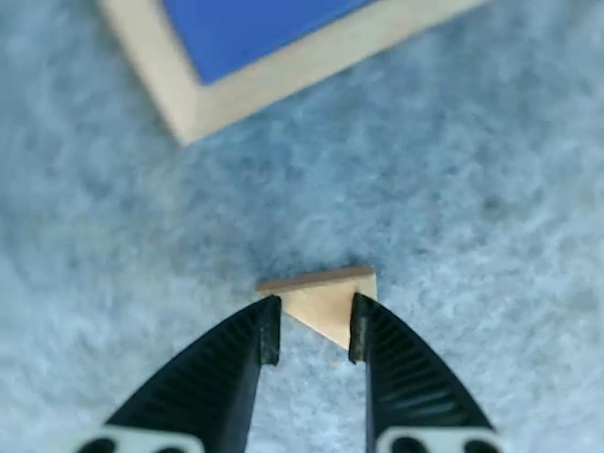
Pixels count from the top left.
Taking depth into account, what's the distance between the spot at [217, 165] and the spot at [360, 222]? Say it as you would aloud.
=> four centimetres
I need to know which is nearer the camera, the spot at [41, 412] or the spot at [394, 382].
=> the spot at [394, 382]
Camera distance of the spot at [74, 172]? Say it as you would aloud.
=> nine centimetres
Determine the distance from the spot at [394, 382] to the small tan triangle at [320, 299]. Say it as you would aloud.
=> three centimetres
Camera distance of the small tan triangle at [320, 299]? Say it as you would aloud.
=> eleven centimetres
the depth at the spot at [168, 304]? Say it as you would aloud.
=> eleven centimetres
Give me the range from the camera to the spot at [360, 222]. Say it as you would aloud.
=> ten centimetres
